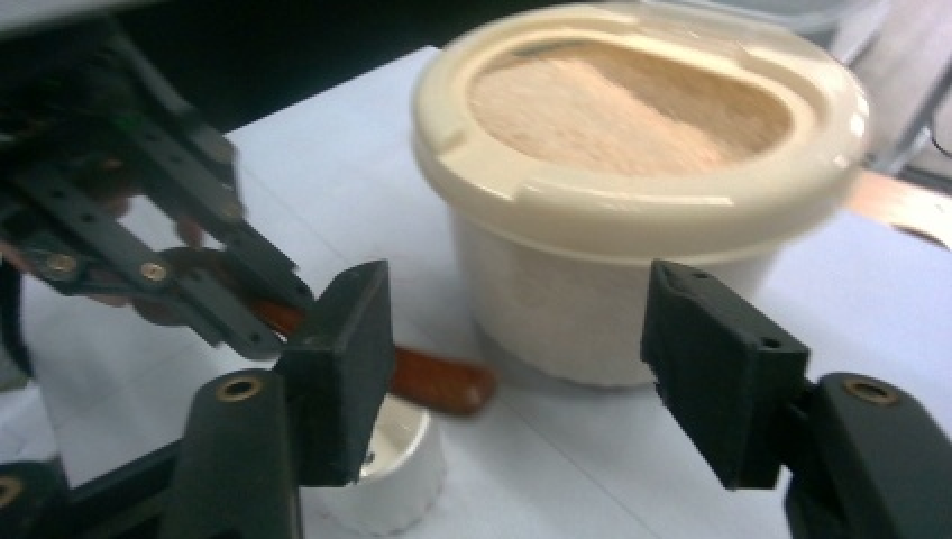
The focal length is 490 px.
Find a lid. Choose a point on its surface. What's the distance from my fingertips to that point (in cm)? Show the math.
Where the fingertips would meet: at (513, 306), depth ≈ 11.2 cm
Lid: at (587, 212), depth ≈ 16.5 cm
Forward = object depth − fingertip depth = 16.5 − 11.2 = 5.3 cm
Right of the fingertips ≈ 2.9 cm
Down from the fingertips ≈ -2.8 cm
Distance = √(forward² + right² + down²) = √(5.3² + 2.9² + (-2.8)²) = 6.7 cm
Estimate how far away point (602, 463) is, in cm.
25.0
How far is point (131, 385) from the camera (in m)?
0.305
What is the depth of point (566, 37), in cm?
27.4
